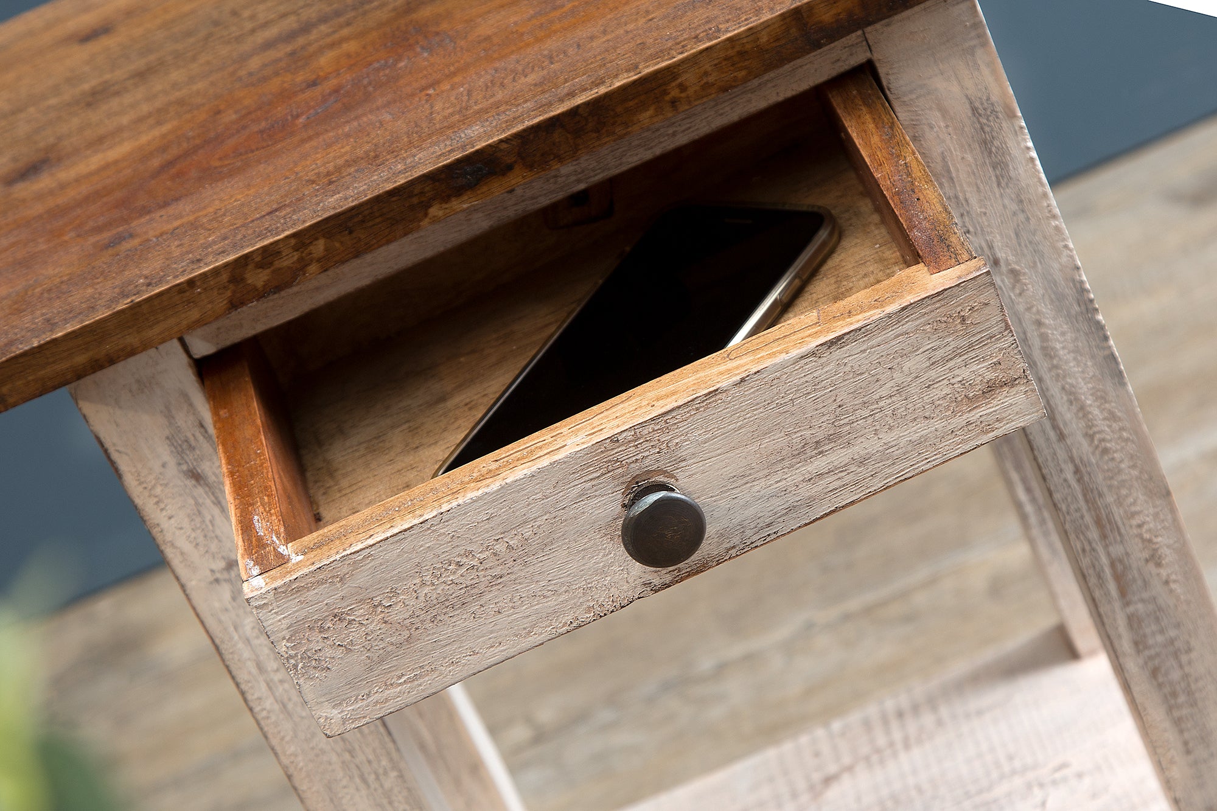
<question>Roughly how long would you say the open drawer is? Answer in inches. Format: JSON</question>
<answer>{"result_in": 10.0}</answer>
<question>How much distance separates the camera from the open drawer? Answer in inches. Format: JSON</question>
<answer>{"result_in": 20.0}</answer>
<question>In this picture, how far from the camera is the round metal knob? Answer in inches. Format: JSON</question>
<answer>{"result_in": 19.9}</answer>
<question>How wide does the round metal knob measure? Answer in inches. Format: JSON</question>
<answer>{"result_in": 1.1}</answer>
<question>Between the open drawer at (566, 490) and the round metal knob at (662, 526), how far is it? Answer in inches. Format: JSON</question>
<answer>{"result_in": 1.3}</answer>
